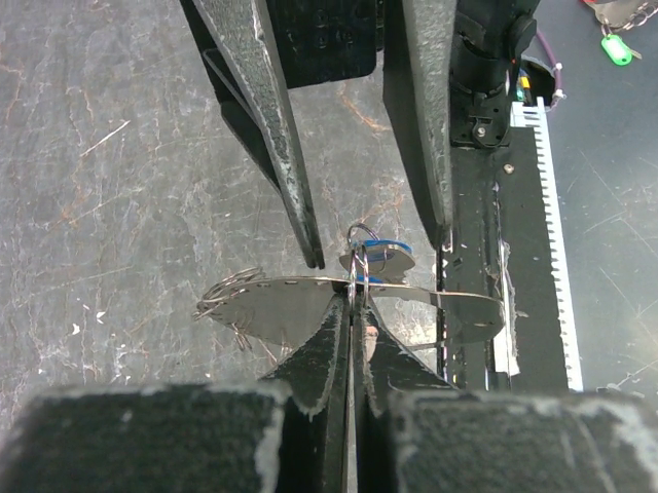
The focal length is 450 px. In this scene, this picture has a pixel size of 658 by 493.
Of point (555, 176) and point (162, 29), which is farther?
point (162, 29)

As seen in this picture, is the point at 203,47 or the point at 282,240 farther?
the point at 282,240

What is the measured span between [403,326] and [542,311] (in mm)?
137

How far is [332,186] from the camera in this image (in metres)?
0.49

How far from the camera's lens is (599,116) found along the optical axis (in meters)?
0.51

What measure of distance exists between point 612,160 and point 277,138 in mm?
506

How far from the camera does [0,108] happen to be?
56.8 centimetres

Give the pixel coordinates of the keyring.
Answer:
(273, 307)

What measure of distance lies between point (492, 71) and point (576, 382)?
13.31 inches

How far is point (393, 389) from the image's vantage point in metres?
0.08

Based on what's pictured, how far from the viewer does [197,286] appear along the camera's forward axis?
0.46 metres

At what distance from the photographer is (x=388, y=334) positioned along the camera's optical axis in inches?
4.23

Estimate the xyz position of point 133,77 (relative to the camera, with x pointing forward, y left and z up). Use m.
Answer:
(0.579, 0.248, 0.215)

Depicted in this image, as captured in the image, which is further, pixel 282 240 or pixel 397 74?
pixel 282 240

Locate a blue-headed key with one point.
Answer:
(382,252)

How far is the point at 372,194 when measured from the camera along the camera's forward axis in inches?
19.21

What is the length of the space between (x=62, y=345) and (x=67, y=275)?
0.239 ft

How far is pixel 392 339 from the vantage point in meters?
0.10

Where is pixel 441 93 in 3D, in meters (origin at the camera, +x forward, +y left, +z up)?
(0.115, -0.030, 0.040)
